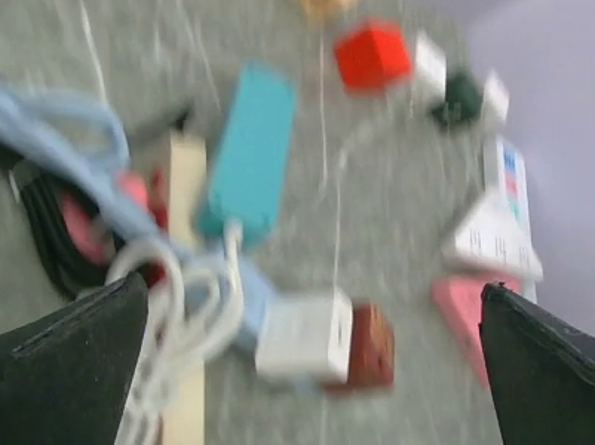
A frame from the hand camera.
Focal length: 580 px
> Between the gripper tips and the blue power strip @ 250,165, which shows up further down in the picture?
The gripper tips.
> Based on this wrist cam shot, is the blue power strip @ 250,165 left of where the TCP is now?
Yes.
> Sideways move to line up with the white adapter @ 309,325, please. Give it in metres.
Left: 0.013 m.
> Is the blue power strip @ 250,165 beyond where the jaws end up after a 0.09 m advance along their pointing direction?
Yes.
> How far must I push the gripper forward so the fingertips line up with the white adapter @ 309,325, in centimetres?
Approx. 11.7 cm.
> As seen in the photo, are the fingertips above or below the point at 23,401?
Above.
